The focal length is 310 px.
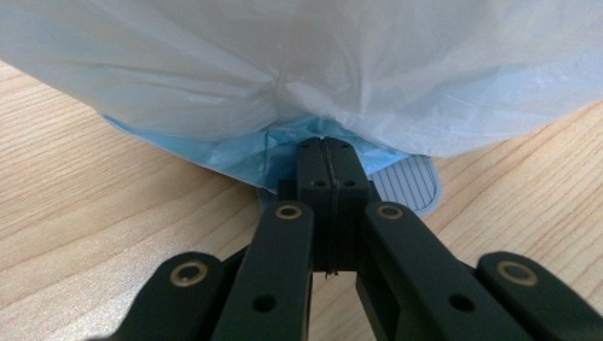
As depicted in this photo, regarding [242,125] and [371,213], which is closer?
[371,213]

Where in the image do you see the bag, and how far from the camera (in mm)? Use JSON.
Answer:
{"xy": [299, 64], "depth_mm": 79}

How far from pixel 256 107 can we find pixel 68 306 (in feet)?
0.302

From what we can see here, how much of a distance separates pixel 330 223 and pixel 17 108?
0.157 meters

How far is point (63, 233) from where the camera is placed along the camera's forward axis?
11.4cm

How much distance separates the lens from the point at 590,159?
5.67 inches

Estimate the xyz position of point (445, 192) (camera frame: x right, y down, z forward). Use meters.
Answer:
(0.062, 0.010, 0.131)

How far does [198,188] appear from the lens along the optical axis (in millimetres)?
127

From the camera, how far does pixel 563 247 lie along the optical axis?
12.1 cm

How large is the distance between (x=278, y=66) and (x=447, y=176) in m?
0.095

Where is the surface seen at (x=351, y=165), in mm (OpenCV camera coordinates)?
(15, -1, 92)

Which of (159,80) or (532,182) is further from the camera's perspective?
(532,182)

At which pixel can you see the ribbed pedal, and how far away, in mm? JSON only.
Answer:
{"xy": [407, 186], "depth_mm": 121}

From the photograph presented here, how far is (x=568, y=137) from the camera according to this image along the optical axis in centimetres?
15.0

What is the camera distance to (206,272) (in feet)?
0.198

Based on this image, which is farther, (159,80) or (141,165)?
(141,165)

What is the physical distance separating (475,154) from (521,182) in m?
0.022

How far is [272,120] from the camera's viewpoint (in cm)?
10.2

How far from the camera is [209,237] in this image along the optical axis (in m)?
0.117
